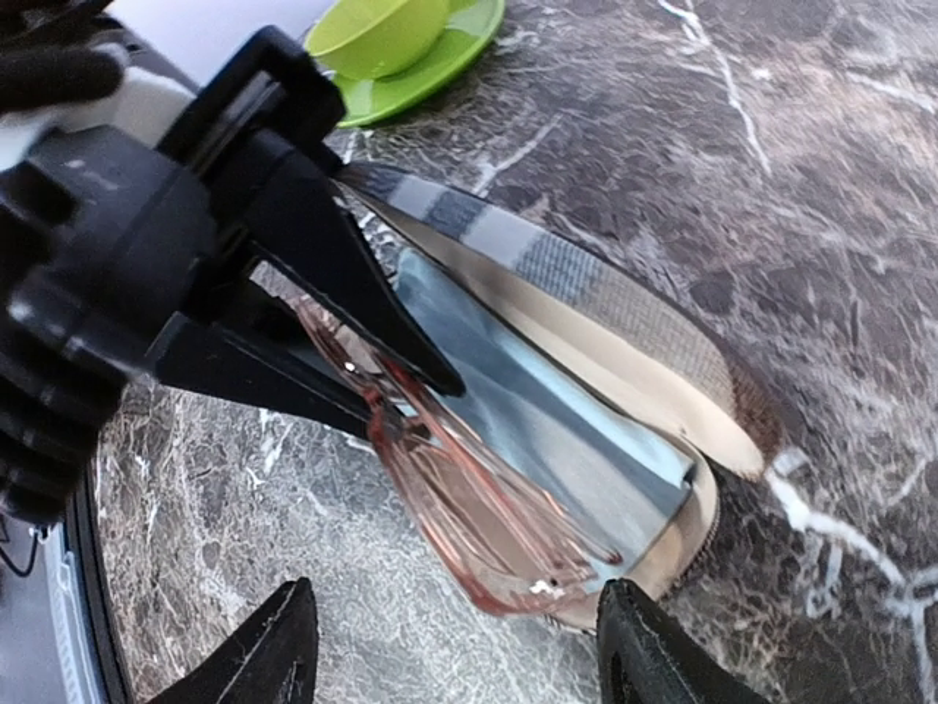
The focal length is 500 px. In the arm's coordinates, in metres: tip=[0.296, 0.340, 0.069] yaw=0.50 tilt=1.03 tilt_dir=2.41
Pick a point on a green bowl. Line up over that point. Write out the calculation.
Green bowl: pixel (384, 33)
Spot straight below the gripper: (551, 603)
Error right in the picture ≈ -0.054 m
Error up in the picture ≈ 0.302 m
Picture right, in the arm's axes = (cos(yaw), sin(yaw)) = (cos(0.50), sin(0.50)) = (0.878, 0.479)
Picture up, in the arm's axes = (-sin(yaw), cos(yaw)) = (-0.479, 0.878)
Move = error right × picture right + error up × picture up = -0.054 × (0.878, 0.479) + 0.302 × (-0.479, 0.878) = (-0.192, 0.239) m
New position = tip + move = (0.296, 0.340) + (-0.192, 0.239) = (0.104, 0.579) m
Distance to move = √((-0.192)² + 0.239²) = 0.307 m
Lined up to begin with (within 0.02 m)? 0.307 ≥ 0.02, so no
